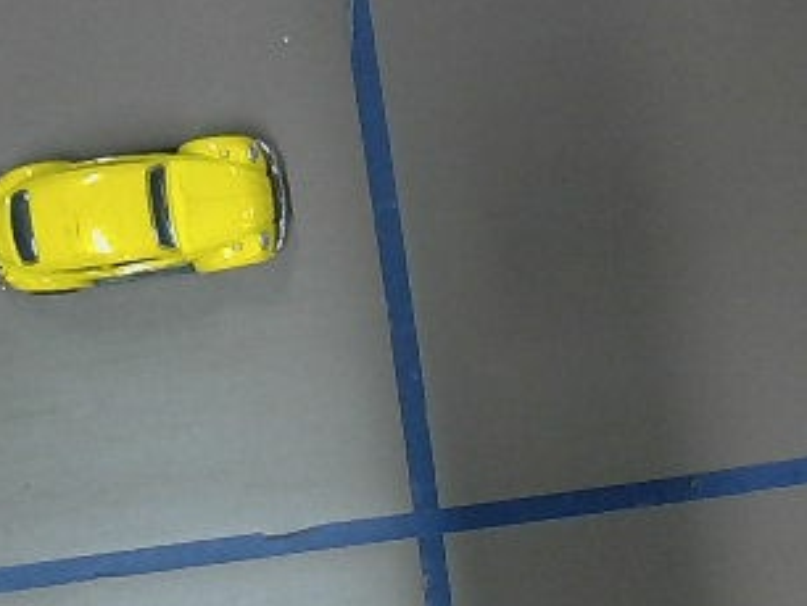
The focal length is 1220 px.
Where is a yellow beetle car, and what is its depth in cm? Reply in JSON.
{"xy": [207, 206], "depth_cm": 43.2}
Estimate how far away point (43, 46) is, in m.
0.456
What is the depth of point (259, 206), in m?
0.438
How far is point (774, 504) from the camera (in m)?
0.465
